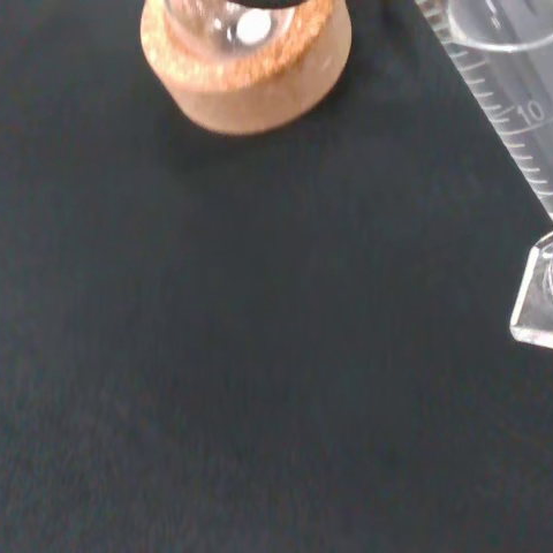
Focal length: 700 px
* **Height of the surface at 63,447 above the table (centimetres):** 0.0
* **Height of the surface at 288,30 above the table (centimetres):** 2.7
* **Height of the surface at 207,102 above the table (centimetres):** 1.7
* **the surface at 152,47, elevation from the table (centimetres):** 2.5
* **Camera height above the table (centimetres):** 22.6
